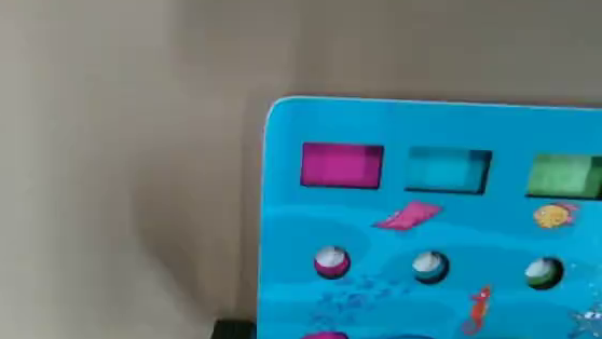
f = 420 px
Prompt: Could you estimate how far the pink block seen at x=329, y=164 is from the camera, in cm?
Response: 12.6 centimetres.

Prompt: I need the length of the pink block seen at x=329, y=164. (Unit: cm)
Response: 2.3 centimetres.

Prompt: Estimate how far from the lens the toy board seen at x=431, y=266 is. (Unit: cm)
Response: 13.5 centimetres.

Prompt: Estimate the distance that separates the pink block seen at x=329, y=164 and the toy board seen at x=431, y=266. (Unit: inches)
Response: 1.9 inches.

